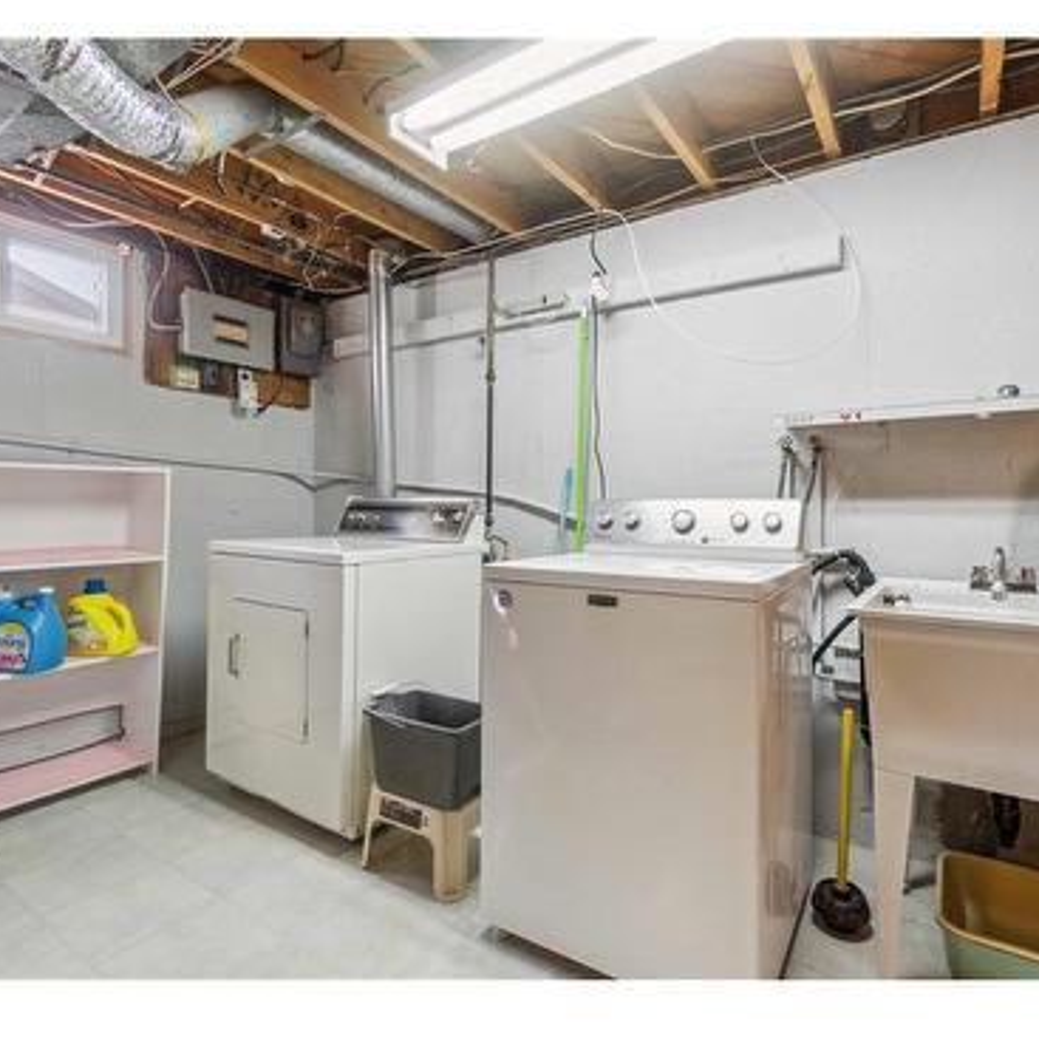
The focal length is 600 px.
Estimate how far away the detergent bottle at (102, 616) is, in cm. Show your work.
Edge pixels: (101, 576), (101, 657)
True span: about 32.2 cm
Span in pixels = 657 - 576 = 81 px
Distance from the camera = focal length * true span / span in pixels = 600 * 32.2 / 81 = 238.5 cm
